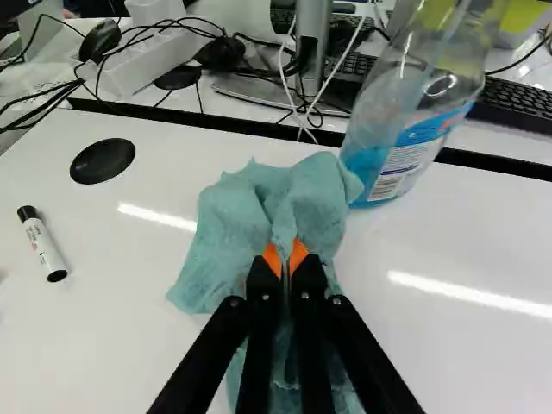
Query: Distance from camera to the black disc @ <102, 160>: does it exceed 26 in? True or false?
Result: false
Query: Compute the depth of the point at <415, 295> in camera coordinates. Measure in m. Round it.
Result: 0.19
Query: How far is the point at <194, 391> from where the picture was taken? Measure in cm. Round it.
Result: 8
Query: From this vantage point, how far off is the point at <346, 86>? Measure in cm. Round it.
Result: 31
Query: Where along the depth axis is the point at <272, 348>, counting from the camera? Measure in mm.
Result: 102
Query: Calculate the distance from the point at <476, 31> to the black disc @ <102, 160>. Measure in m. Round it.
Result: 0.40
